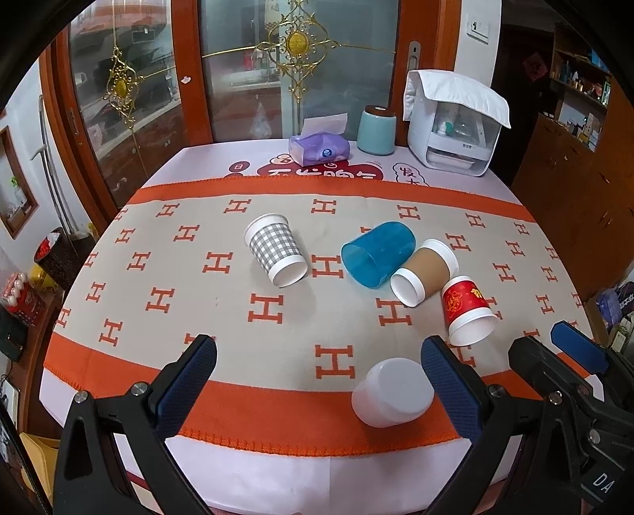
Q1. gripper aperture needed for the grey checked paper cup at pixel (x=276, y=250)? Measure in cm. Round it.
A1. ~6 cm

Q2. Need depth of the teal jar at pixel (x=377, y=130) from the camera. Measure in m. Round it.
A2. ~0.57 m

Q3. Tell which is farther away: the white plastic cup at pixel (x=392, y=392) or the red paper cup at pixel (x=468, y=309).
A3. the red paper cup

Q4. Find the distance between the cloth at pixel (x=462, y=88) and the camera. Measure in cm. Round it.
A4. ~40 cm

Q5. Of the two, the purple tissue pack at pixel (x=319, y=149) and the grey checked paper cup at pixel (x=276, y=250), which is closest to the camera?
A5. the grey checked paper cup

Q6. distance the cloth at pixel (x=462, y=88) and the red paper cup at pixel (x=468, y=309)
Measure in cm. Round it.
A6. ~56 cm

